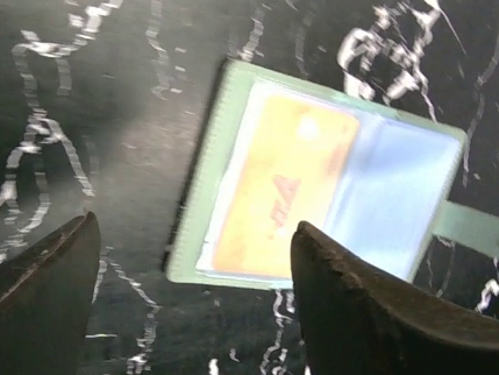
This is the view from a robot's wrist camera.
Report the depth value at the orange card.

About 23.4 cm.

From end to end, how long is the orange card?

About 9.0 cm.

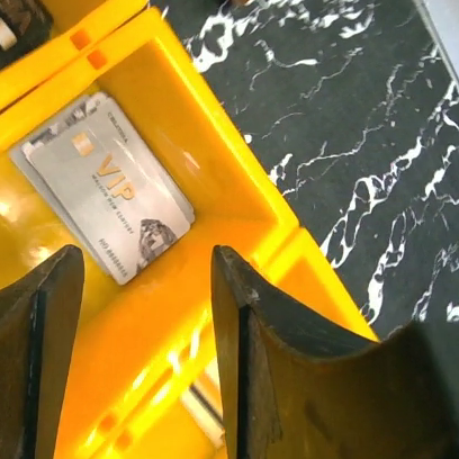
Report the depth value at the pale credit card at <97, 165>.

About 25.7 cm.

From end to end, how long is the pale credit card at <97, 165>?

About 8.5 cm.

